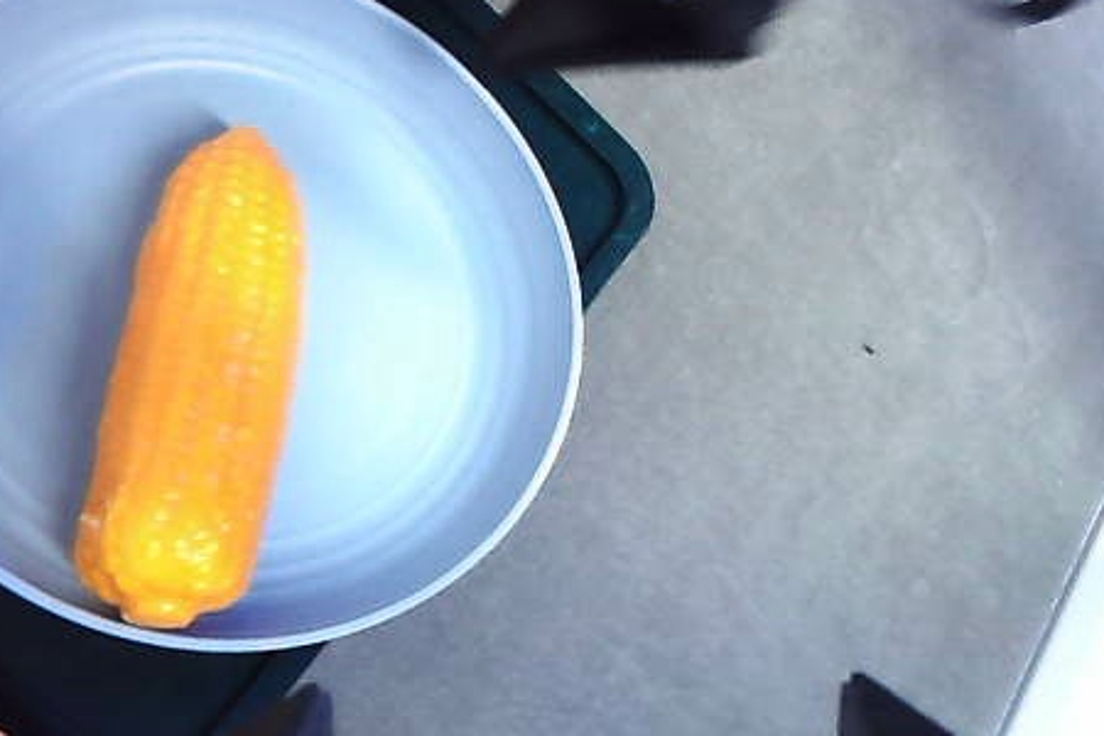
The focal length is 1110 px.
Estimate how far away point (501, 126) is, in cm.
35.1
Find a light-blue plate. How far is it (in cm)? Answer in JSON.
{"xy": [428, 222], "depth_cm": 36.9}
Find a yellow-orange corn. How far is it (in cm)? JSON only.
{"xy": [199, 406], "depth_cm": 28.3}
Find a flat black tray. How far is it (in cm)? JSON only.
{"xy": [597, 175], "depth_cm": 40.2}
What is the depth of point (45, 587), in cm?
28.7
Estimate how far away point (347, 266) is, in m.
0.356
